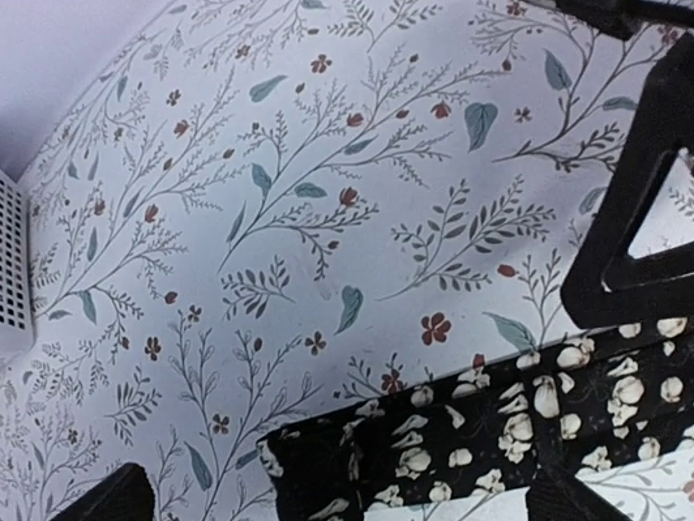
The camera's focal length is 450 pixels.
camera range to the spot at (31, 490): 31.9 cm
camera range to the spot at (261, 137): 30.0 cm
camera range to the spot at (513, 337): 21.2 cm
camera range to the spot at (333, 276): 25.5 cm
camera range to the spot at (325, 46): 30.2 cm
camera range to the spot at (380, 97): 27.3 cm
distance from camera to the spot at (485, 236): 22.9 cm
the spot at (261, 137) → the spot at (513, 337) length: 21.0 cm
